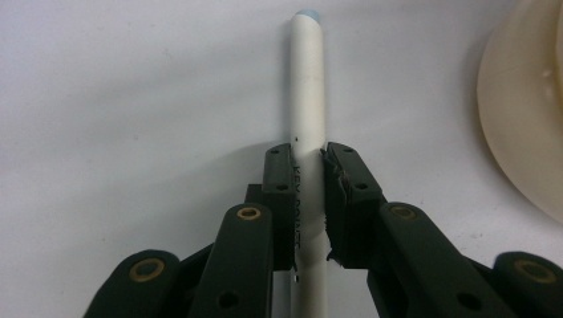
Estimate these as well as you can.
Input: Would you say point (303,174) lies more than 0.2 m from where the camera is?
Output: no
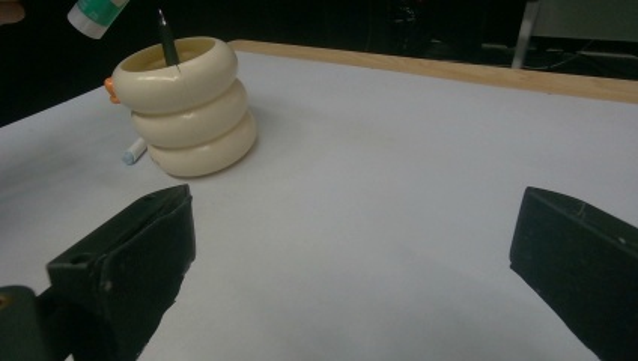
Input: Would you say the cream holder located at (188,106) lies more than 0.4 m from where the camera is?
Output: no
